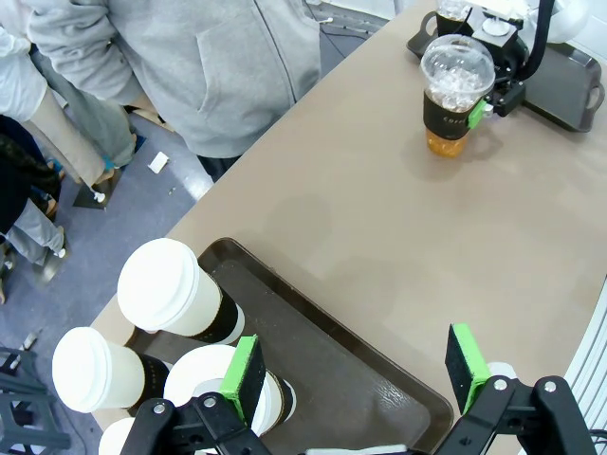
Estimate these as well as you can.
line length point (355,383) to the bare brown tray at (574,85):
688 millimeters
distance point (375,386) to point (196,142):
555 millimeters
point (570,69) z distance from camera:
511 millimeters
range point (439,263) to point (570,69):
559 millimeters
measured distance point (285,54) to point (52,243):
1865 millimeters
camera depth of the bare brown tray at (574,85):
491 millimeters
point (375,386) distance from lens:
372 millimeters
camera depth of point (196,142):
663 millimeters
